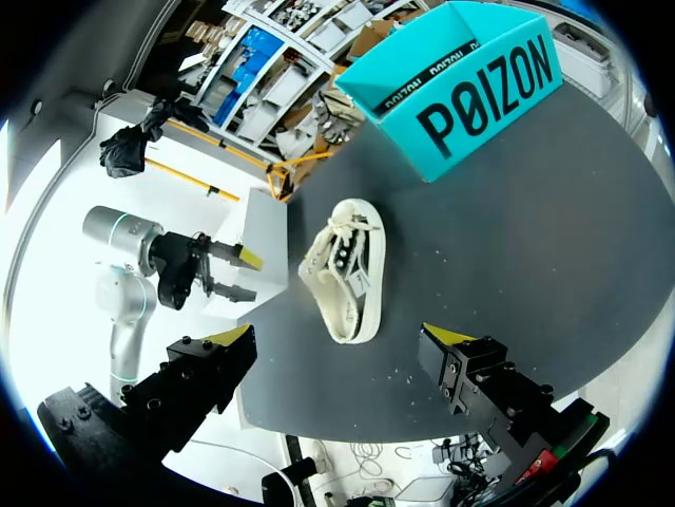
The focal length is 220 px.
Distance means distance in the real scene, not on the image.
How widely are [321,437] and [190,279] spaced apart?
1.290ft

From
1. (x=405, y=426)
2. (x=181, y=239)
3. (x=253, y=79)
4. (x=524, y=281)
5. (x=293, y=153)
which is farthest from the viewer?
(x=293, y=153)

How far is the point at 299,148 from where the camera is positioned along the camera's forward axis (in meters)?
2.366

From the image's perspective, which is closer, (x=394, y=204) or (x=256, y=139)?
(x=394, y=204)

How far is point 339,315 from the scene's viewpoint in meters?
0.363

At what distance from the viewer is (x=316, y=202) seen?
0.578 meters

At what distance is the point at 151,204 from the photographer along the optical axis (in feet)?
4.529

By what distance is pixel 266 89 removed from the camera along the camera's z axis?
166.9 cm

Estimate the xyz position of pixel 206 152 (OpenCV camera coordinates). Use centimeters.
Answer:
(-132.9, -98.4, 178.4)

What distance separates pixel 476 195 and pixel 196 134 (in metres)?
2.221

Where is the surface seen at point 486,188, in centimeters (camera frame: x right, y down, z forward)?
(22.0, -9.3, 27.1)

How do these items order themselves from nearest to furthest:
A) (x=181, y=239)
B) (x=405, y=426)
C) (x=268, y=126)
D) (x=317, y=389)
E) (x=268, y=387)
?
(x=405, y=426) → (x=181, y=239) → (x=317, y=389) → (x=268, y=387) → (x=268, y=126)

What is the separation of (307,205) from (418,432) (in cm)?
58.4

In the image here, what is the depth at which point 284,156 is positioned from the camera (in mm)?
2538

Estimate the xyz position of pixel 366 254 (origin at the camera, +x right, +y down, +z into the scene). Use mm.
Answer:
(44, 4, 358)

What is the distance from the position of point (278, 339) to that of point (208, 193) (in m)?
1.310

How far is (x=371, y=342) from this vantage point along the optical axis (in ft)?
1.120

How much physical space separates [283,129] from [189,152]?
1140 mm

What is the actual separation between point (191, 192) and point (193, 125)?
0.659 metres

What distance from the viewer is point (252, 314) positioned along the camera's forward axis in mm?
669

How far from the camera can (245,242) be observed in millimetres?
517

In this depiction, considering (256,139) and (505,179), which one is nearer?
(505,179)
